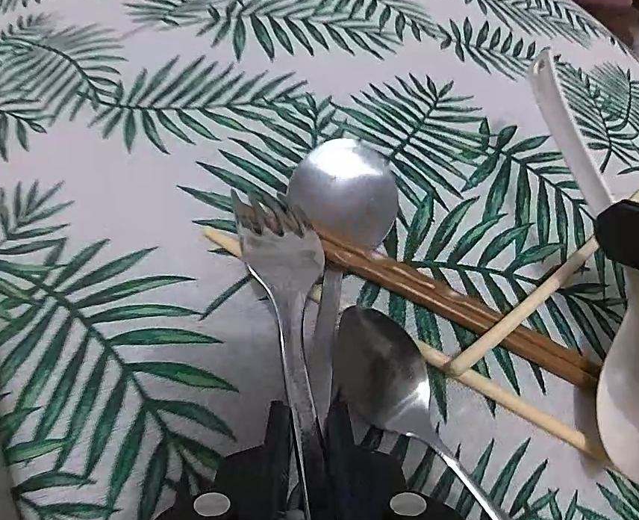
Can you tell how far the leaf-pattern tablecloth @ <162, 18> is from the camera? About 26.6 centimetres
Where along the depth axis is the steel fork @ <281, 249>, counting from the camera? About 16.0 centimetres
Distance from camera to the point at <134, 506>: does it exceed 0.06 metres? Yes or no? Yes
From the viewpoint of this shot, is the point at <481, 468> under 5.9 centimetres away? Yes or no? No
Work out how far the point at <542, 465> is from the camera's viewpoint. About 13.4 centimetres
